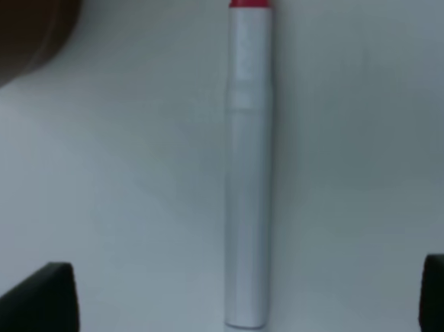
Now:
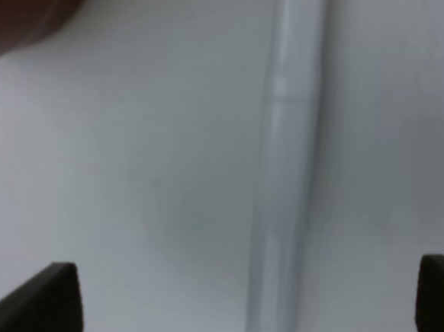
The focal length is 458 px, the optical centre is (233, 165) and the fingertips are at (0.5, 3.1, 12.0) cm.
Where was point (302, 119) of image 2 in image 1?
[257, 127]
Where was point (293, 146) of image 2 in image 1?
[251, 151]
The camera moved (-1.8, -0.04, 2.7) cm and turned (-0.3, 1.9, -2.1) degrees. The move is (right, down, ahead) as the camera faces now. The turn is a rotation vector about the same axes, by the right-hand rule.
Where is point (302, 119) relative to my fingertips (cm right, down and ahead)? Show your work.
Match in image 1: (257, 127)
Lens distortion: small
With the camera's turn undone = (257, 127) rotated by (0.3, -1.9, 2.1) degrees = (243, 125)
Shift in x = 243 - 302 = -59 px
Pixels from centre = 243 - 233 = 10 px
Depth = (focal length * move right - pixels from centre * move ahead) / shift = (458 * (-1.8) - 10 * 2.7) / (-59) = (-824.4 - 27) / (-59) = -851.4 / (-59) = 14.4 cm
Right of the camera = (x - centre x) * depth / focal length = (302 - 233) * 14.4 / 458 = 2.2 cm
Down from the camera = (y - centre y) * depth / focal length = (119 - 165) * 14.4 / 458 = -1.4 cm
Offset = (right, down, depth) - fingertips = (2.2, -1.4, 14.4) - (0.5, 3.1, 12.0) = (1.7, -4.5, 2.4) cm
Between the fingers? no
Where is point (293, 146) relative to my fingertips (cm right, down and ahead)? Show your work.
Match in image 1: (251, 151)
Lens distortion: small
With the camera's turn undone = (251, 151) rotated by (0.3, -1.9, 2.1) degrees = (236, 149)
Shift in x = 236 - 293 = -57 px
Pixels from centre = 236 - 233 = 3 px
Depth = (focal length * move right - pixels from centre * move ahead) / shift = (458 * (-1.8) - 3 * 2.7) / (-57) = (-824.4 - 8.1) / (-57) = -832.5 / (-57) = 14.6 cm
Right of the camera = (x - centre x) * depth / focal length = (293 - 233) * 14.6 / 458 = 1.9 cm
Down from the camera = (y - centre y) * depth / focal length = (146 - 165) * 14.6 / 458 = -0.6 cm
Offset = (right, down, depth) - fingertips = (1.9, -0.6, 14.6) - (0.5, 3.1, 12.0) = (1.4, -3.7, 2.6) cm
Between the fingers? no
